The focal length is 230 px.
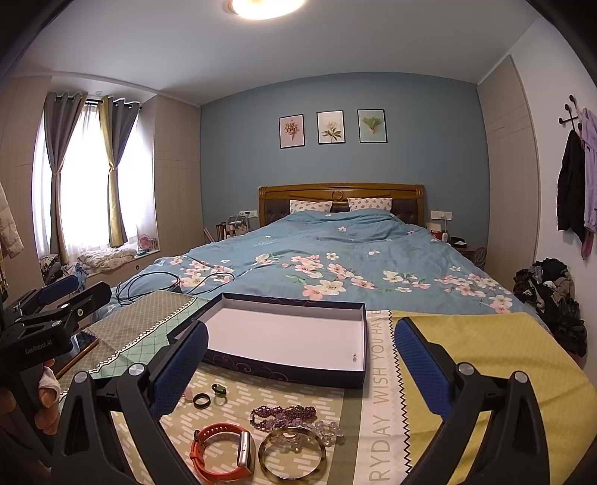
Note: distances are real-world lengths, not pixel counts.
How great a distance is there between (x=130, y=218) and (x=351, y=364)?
2868 millimetres

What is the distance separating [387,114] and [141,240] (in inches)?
122.35

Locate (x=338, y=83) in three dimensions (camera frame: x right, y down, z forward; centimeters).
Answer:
(43.6, -199.3, 201.8)

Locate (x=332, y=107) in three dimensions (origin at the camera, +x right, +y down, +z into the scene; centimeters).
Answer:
(35.9, -167.3, 212.9)

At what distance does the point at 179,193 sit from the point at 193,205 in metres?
0.310

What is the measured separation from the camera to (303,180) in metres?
2.452

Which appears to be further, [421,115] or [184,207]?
[184,207]

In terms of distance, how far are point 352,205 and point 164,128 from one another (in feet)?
7.736

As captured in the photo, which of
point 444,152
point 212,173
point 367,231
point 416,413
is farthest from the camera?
point 212,173

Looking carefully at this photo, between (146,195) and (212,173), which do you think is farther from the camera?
(212,173)

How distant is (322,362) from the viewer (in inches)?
11.84

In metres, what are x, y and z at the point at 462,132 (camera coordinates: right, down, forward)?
(1.781, -1.383, 1.752)

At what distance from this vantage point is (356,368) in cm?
28.3

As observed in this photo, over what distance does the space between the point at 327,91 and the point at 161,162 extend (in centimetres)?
207.0

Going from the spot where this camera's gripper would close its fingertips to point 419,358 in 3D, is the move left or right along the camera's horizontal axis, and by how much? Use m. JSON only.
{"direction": "right", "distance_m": 0.049}

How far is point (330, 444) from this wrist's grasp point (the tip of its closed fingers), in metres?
0.156

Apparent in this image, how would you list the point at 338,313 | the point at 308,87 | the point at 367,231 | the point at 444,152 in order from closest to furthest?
the point at 338,313, the point at 367,231, the point at 444,152, the point at 308,87

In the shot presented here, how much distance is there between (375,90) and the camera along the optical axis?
192.9 centimetres

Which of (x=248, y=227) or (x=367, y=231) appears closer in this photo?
(x=367, y=231)

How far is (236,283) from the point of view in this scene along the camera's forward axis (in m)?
0.740

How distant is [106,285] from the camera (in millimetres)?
137

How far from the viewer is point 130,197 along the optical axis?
2093mm

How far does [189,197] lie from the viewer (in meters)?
2.667

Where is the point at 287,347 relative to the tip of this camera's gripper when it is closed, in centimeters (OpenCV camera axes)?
(-2.0, 10.2, 21.2)

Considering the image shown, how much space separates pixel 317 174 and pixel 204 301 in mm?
2188

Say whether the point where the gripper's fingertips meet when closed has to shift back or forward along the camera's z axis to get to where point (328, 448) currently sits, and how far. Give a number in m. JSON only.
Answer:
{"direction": "forward", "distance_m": 0.036}

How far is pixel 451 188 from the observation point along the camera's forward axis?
6.497 ft
